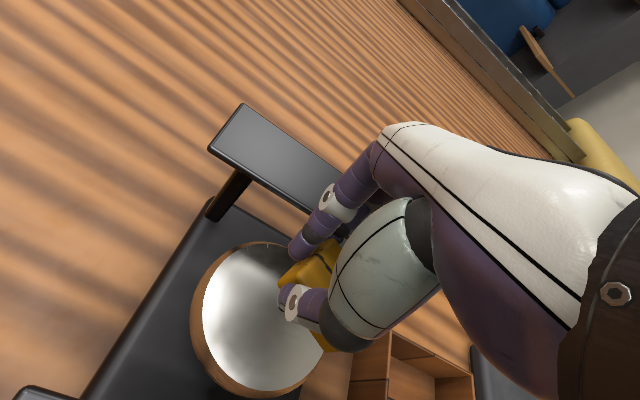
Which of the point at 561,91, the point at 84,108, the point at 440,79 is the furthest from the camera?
the point at 561,91

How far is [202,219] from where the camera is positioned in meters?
0.291

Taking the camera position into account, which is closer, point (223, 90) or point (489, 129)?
point (223, 90)

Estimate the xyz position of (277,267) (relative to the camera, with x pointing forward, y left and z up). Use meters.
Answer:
(0.237, 0.033, -0.053)

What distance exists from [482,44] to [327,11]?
76.5cm

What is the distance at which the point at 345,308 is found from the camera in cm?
9.5

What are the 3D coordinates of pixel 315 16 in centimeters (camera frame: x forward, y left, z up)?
(70.5, 1.0, 42.7)

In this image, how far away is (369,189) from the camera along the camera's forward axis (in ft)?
0.463

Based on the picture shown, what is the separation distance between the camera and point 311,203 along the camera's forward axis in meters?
0.231

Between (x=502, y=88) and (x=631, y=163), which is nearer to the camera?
(x=502, y=88)

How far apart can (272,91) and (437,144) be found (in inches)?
17.21

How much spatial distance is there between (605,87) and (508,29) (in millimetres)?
899

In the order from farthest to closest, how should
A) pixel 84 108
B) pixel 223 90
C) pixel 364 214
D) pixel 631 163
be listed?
pixel 631 163
pixel 223 90
pixel 84 108
pixel 364 214

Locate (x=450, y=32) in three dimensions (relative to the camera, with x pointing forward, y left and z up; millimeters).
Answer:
(1182, -509, 654)

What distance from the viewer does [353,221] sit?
17.8 cm

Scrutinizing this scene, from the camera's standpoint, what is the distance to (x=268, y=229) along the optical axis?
12.85 inches

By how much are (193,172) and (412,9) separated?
1.232 meters

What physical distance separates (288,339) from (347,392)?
160 mm

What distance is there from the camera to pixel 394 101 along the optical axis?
0.740 metres

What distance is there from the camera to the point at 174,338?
0.232 m

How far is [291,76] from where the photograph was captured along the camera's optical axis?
1.756 feet

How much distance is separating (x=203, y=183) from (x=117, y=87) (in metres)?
0.140

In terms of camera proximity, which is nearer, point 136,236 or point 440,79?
point 136,236
